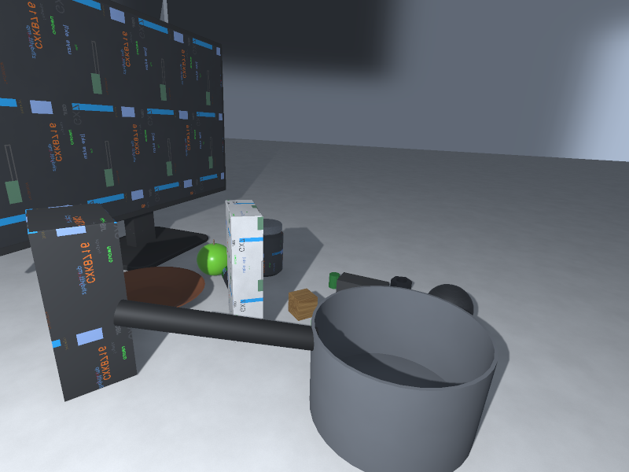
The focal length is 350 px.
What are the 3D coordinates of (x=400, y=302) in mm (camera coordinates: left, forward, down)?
(-102, 412, 79)

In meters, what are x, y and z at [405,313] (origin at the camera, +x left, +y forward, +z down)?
(-0.108, 0.413, 0.093)

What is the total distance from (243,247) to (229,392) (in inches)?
6.24

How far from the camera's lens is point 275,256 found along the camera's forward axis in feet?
2.063

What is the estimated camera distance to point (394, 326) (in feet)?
1.384

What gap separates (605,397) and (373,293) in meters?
0.281

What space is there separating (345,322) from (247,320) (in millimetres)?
142

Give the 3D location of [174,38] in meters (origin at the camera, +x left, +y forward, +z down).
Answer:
(0.292, 0.725, -0.413)

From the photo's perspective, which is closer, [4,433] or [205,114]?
[4,433]

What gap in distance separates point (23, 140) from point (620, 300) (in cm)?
99.9

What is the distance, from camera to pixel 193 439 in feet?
1.020

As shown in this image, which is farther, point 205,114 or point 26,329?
point 205,114

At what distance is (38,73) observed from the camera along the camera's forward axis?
1.610ft

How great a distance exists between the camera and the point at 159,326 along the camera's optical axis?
28.9 centimetres

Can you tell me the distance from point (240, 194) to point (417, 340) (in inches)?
40.46

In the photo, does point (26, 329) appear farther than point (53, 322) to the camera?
Yes

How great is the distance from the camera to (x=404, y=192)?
1.538 meters

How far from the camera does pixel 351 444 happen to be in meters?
0.289

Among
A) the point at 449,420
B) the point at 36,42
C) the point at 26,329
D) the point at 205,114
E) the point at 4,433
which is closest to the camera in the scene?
the point at 449,420

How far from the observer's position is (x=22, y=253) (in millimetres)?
684

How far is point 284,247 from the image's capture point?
0.793 meters

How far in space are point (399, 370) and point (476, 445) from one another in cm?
10.5

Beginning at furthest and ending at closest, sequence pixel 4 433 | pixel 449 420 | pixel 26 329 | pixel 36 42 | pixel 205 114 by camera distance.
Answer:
1. pixel 205 114
2. pixel 36 42
3. pixel 26 329
4. pixel 4 433
5. pixel 449 420
